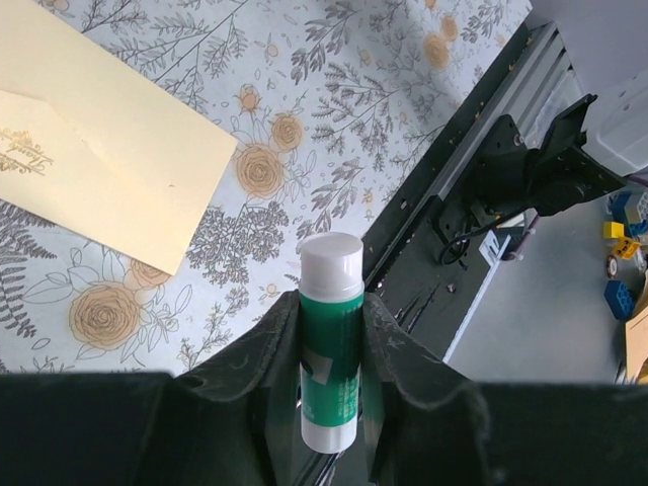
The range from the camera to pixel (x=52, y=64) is 0.26 m.
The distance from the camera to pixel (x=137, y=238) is 0.28 m.
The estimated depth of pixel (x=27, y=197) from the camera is 0.25 m.
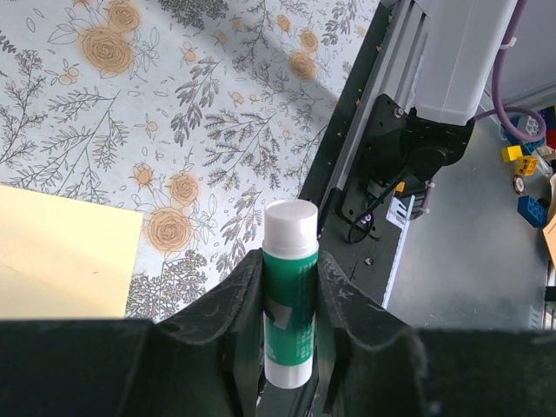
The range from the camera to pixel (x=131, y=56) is 0.36 m.
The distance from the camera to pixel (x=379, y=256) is 0.47 m.
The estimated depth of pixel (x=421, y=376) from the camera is 0.04 m.
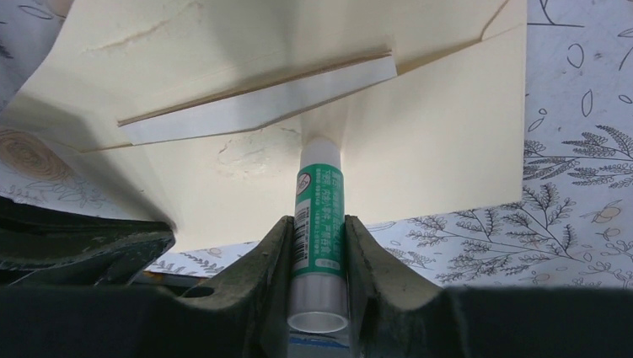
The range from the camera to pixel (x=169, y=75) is 0.15 m.
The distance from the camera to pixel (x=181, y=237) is 0.24 m.
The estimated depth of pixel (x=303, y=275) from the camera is 0.12 m.
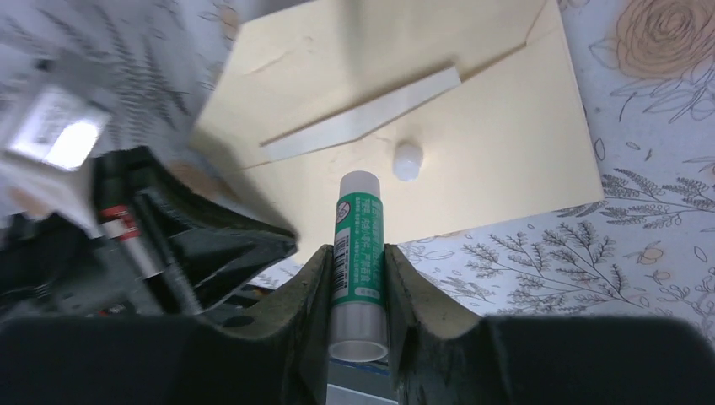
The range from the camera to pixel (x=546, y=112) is 0.17 m.
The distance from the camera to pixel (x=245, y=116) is 0.22 m.
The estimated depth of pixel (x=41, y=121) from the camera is 0.14 m.
